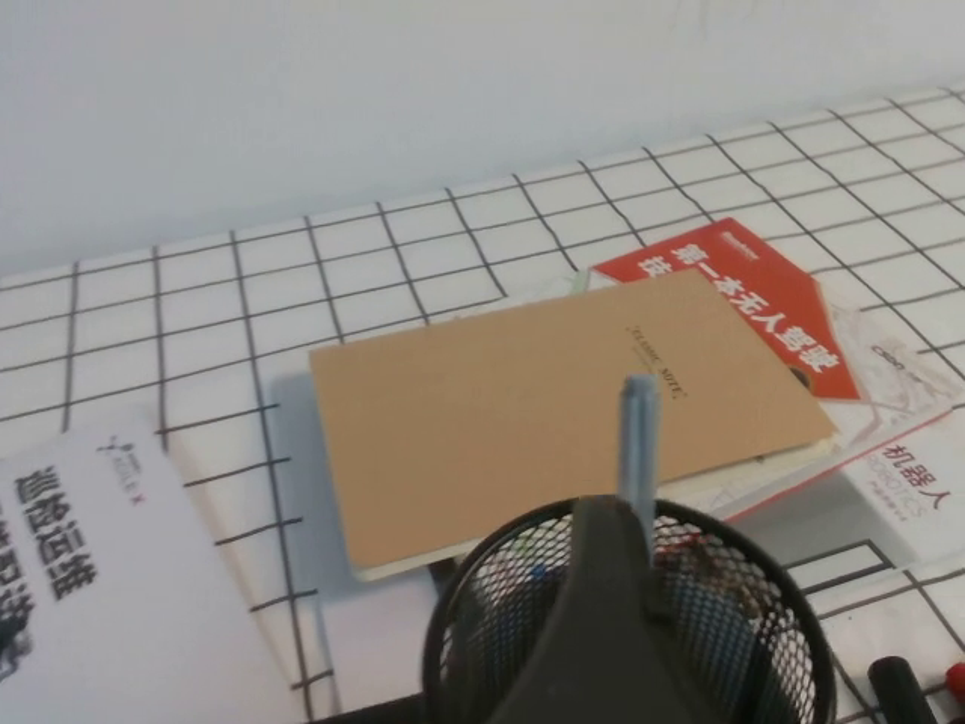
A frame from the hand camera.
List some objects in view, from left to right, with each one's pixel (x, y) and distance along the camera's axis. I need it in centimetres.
1. white paper booklet: [118, 604], 38.0 cm
2. brown notebook: [439, 436], 40.6 cm
3. black mesh pen holder: [750, 644], 22.4 cm
4. red and white book: [875, 391], 42.2 cm
5. black marker pen: [902, 700], 31.5 cm
6. white paper booklet: [914, 484], 40.2 cm

